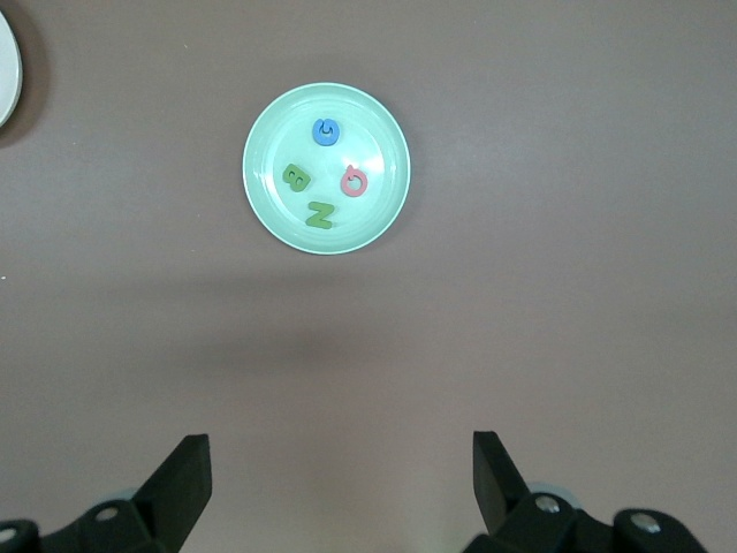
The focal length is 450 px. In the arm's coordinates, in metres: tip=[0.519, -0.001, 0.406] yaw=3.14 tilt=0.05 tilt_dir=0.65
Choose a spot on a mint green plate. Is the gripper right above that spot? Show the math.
Mint green plate: at (372, 125)
Where the gripper would land: (371, 279)
Offset right in the picture ≈ 0.005 m
Offset up in the picture ≈ 0.187 m
Picture right, in the arm's axes = (cos(yaw), sin(yaw)) = (cos(3.14), sin(3.14)) = (-1.000, 0.002)
Picture up, in the arm's axes = (-sin(yaw), cos(yaw)) = (-0.002, -1.000)
Move = offset right × picture right + offset up × picture up = 0.005 × (-1.000, 0.002) + 0.187 × (-0.002, -1.000) = (-0.005, -0.187) m
Goal = tip + move = (0.519, -0.001) + (-0.005, -0.187) = (0.514, -0.188) m
Distance to move = √((-0.005)² + (-0.187)²) = 0.187 m
Lined up (within 0.02 m)? 0.187 ≥ 0.02, so no
